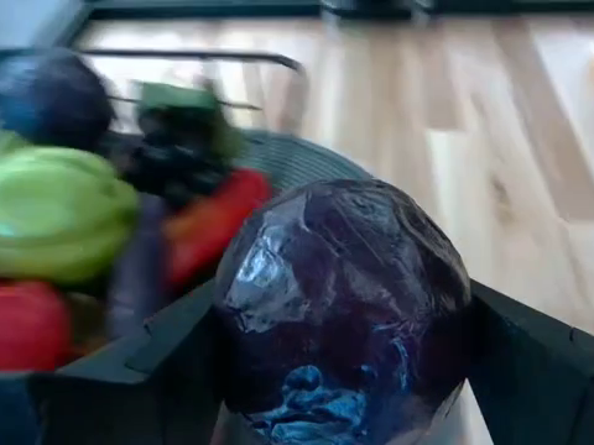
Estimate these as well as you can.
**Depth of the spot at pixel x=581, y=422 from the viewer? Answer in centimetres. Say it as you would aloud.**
Six centimetres.

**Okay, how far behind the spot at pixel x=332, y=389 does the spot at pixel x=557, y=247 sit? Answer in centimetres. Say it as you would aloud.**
Twenty-one centimetres.

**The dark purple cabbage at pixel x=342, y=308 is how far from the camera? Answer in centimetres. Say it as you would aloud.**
Seven centimetres.

